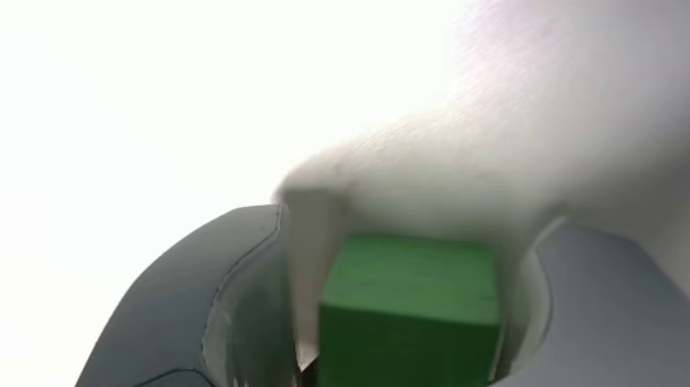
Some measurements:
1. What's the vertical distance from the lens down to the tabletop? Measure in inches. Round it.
5 inches
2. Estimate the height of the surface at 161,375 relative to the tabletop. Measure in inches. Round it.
3 inches
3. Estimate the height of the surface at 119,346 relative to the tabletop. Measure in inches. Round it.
3 inches
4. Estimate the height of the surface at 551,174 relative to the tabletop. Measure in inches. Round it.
0 inches
